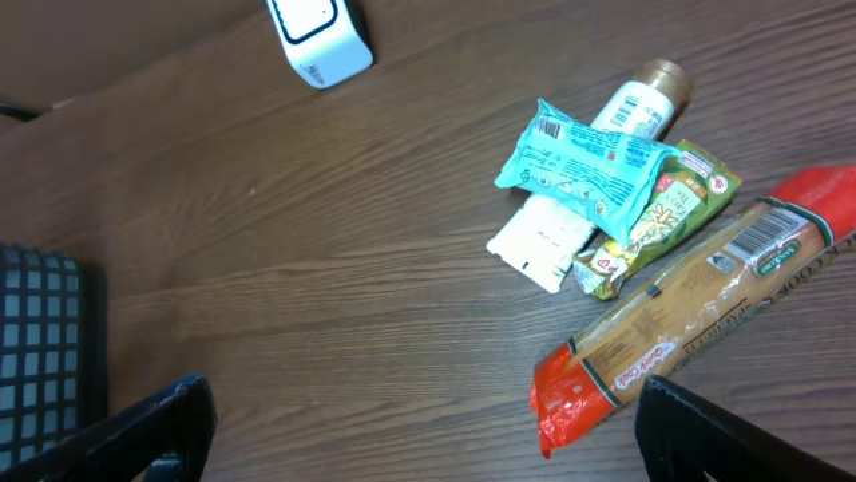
The distance from the fingertips to the teal pouch at (586,166) is 299 millimetres.
Compared with the jaws, the packet at (697,186) is off to the right.
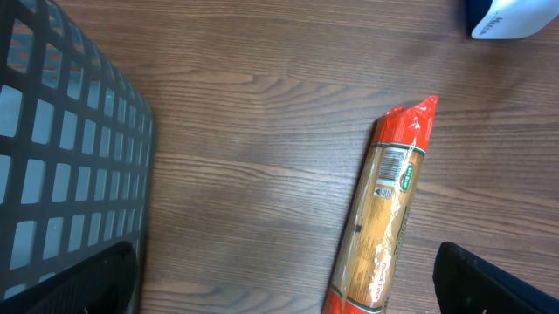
The distance from the fingertips to the white barcode scanner at (500,18) is 433 millimetres.
